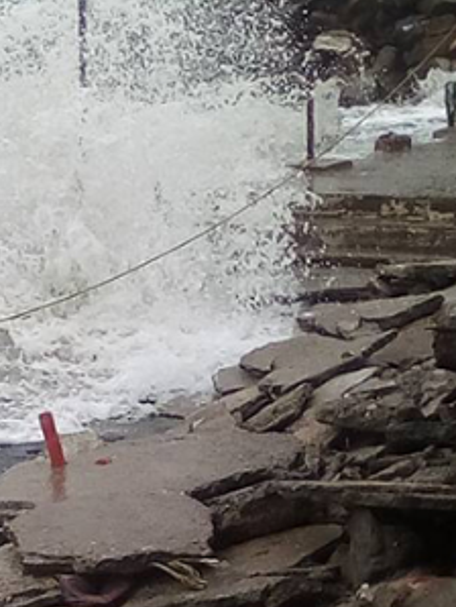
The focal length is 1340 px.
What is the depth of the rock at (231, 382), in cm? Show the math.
Edge pixels: (215, 392), (254, 378)
Physical size ≈ 17.7 cm
Apparent size = √((254 − 215)² + (392 − 378)²) = 41 px
Depth = focal length × physical size / apparent size = 1340 × 17.7 / 41 = 578.5 cm
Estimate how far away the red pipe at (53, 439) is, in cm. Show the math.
Edge pixels: (44, 411), (59, 468)
Physical size ≈ 20.5 cm
Apparent size = √((59 − 44)² + (468 − 411)²) = 59 px
Depth = focal length × physical size / apparent size = 1340 × 20.5 / 59 = 465.6 cm
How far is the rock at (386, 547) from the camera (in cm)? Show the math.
Edge pixels: (346, 545), (420, 544)
Physical size ≈ 18.3 cm
Apparent size = √((420 − 346)² + (545 − 544)²) = 74 px
Depth = focal length × physical size / apparent size = 1340 × 18.3 / 74 = 331.4 cm
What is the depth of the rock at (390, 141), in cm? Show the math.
Edge pixels: (374, 142), (412, 144)
Physical size ≈ 29.8 cm
Apparent size = √((412 − 374)² + (144 − 142)²) = 38 px
Depth = focal length × physical size / apparent size = 1340 × 29.8 / 38 = 1050.8 cm
